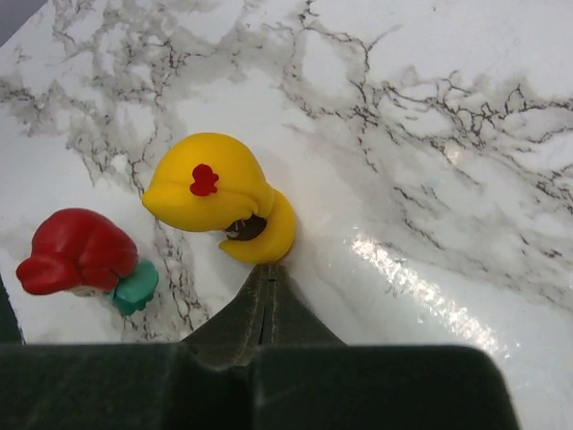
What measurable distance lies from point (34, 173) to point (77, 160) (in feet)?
0.114

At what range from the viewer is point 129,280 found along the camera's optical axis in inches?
6.64

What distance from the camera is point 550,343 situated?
4.44 inches

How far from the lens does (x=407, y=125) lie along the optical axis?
160mm

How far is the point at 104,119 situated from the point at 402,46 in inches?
6.80

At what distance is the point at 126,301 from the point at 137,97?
128 mm

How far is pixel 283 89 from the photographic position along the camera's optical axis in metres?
0.195

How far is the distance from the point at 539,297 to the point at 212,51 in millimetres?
198

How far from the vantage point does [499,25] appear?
164 mm

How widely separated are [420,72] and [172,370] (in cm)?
16.5

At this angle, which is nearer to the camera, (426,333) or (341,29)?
(426,333)

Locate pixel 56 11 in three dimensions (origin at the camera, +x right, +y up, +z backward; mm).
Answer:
(-188, 166, -332)

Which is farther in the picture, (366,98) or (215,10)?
(215,10)

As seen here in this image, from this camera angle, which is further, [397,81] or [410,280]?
[397,81]

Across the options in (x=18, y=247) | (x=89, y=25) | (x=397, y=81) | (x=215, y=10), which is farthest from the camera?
(x=89, y=25)

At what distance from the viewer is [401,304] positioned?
0.436ft

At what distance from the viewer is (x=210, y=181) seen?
11.6 cm

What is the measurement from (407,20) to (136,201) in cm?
15.4

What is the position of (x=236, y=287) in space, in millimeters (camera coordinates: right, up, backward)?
(-20, -29, -160)

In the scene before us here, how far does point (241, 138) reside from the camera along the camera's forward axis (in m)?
0.192

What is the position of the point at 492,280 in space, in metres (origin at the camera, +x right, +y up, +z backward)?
(0.064, -0.020, -0.126)

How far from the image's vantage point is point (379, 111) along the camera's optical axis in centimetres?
16.8

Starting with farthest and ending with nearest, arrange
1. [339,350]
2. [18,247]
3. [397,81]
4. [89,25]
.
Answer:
[89,25] > [18,247] > [397,81] > [339,350]
